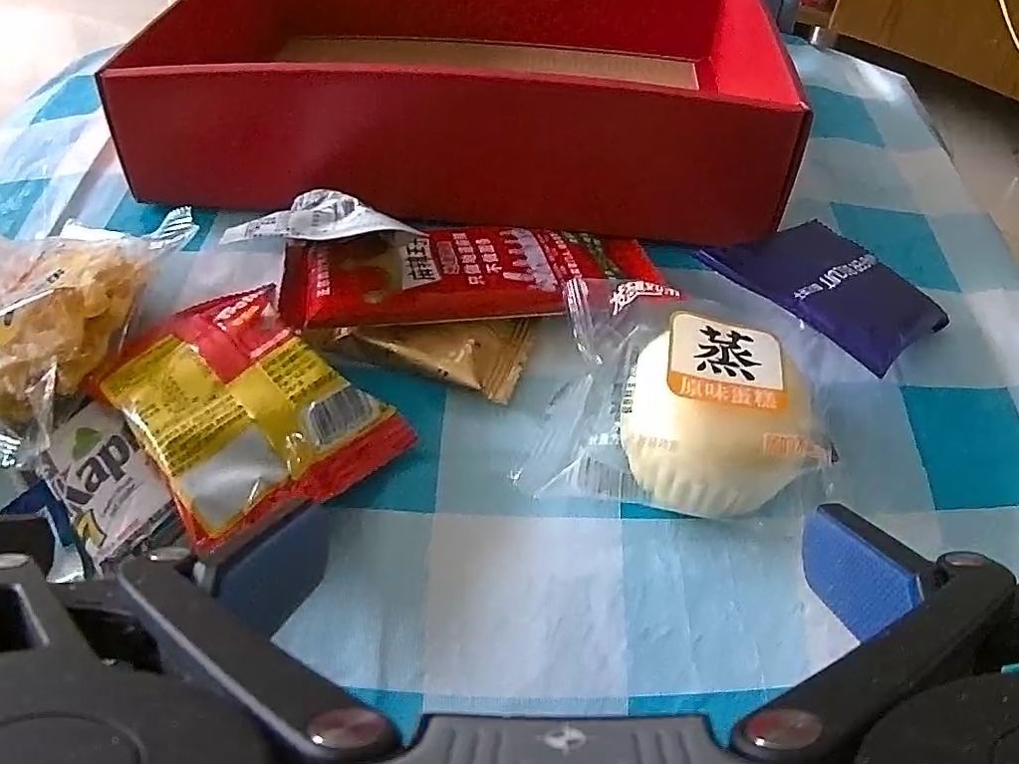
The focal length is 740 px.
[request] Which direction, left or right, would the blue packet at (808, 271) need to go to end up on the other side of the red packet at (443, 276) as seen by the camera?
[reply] left
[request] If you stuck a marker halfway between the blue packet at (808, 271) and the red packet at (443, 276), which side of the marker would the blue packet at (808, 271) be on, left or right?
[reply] right
